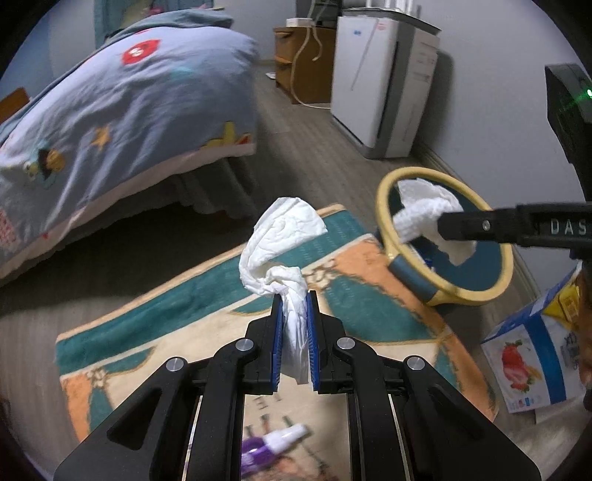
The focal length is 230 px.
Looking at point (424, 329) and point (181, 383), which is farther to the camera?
point (424, 329)

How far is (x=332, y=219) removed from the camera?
311 millimetres

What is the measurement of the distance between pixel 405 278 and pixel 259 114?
1.160m

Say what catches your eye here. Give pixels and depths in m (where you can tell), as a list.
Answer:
- blue quilt (130,104): 0.234 m
- purple spray bottle (270,444)
- crumpled white tissue (281,241): 0.126 m
- strawberry carton (533,366)
- white appliance (377,81): 0.586 m

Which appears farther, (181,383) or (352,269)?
(352,269)

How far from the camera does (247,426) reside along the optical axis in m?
0.168

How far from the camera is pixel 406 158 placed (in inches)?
33.65

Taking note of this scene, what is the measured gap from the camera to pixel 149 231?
59.1cm

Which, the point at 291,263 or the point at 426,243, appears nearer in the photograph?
the point at 291,263

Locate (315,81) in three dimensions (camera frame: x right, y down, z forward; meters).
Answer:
(0.106, -0.927, 1.050)

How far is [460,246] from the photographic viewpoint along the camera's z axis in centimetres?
13.2

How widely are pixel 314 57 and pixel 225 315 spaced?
129.2 cm

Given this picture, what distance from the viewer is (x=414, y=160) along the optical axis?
33.68 inches

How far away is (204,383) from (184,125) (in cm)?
33.0

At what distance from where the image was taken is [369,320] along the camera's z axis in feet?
0.765

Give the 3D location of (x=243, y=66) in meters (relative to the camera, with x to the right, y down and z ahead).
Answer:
(-0.081, -0.274, 0.264)

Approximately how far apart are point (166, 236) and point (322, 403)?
0.591 metres

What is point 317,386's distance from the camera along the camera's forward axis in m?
0.067
